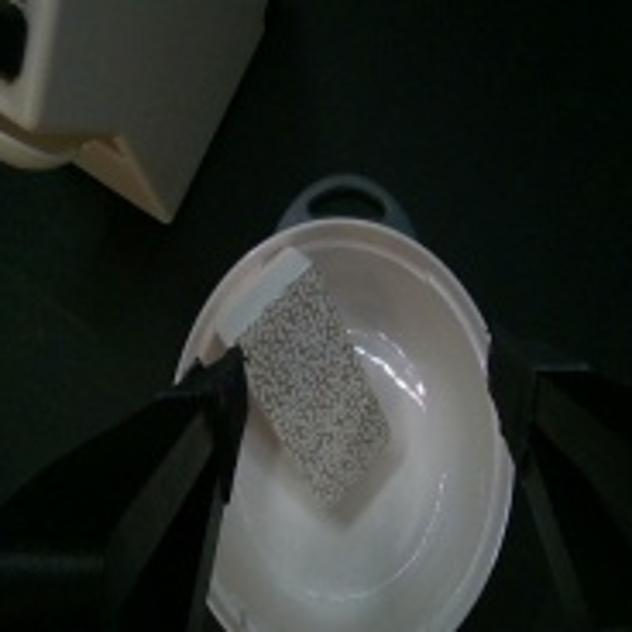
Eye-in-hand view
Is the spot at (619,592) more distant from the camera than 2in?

Yes.

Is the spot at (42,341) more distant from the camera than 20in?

No.

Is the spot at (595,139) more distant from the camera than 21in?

No.

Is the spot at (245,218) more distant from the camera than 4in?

Yes.

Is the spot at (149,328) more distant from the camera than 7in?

Yes.

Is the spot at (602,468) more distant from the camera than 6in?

No.

